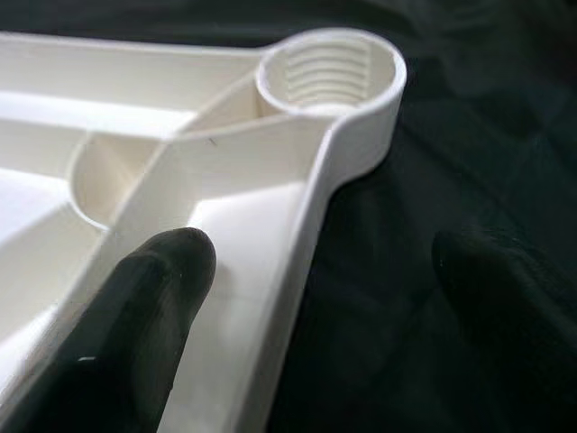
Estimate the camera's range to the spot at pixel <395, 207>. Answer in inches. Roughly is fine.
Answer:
Estimated at 6 in.
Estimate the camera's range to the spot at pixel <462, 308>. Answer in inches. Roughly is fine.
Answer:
Estimated at 3 in.
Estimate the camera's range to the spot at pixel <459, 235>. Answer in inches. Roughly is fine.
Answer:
Estimated at 4 in.
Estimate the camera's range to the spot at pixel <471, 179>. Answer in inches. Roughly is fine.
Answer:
Estimated at 7 in.
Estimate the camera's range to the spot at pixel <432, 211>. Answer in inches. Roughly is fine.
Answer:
Estimated at 6 in.
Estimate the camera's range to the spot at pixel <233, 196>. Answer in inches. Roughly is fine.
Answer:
Estimated at 6 in.
